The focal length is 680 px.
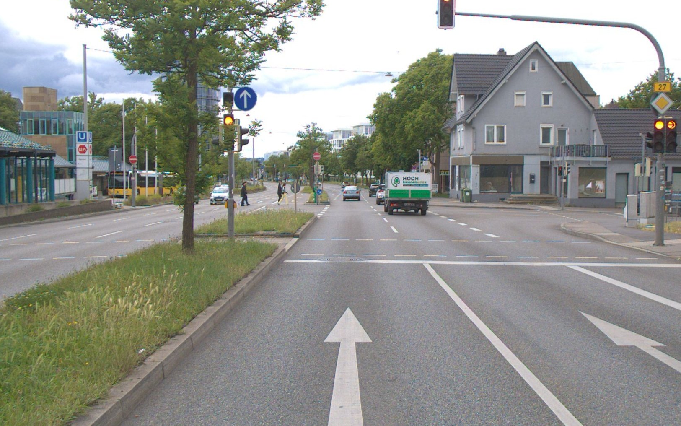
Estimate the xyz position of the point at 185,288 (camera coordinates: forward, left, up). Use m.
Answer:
(8.07, 1.82, -0.84)

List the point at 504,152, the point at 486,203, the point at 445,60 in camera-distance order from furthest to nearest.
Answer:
1. the point at 445,60
2. the point at 504,152
3. the point at 486,203

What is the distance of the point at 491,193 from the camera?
174 ft

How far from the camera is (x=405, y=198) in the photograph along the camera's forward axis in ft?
110

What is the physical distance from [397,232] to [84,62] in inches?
1330

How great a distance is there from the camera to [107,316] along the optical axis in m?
6.67

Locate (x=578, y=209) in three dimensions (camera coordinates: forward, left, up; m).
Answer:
(45.48, -16.21, 0.23)

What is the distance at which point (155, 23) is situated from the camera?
34.9 ft

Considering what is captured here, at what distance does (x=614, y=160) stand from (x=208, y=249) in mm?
42438

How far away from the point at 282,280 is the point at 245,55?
487cm

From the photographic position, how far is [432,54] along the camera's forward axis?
71.5 meters

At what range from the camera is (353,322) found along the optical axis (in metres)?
7.94

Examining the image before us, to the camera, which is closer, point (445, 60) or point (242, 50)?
point (242, 50)

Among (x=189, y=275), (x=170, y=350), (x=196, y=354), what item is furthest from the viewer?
(x=189, y=275)

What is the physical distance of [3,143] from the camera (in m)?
32.0

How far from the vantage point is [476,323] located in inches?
308

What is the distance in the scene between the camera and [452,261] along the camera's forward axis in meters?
14.1

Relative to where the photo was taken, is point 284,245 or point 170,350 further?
point 284,245

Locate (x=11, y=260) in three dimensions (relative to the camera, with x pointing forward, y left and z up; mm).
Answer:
(15074, 7175, -985)

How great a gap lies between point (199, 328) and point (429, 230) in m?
16.8

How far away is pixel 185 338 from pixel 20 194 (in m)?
30.8

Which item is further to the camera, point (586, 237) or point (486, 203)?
point (486, 203)

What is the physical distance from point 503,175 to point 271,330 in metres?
54.5
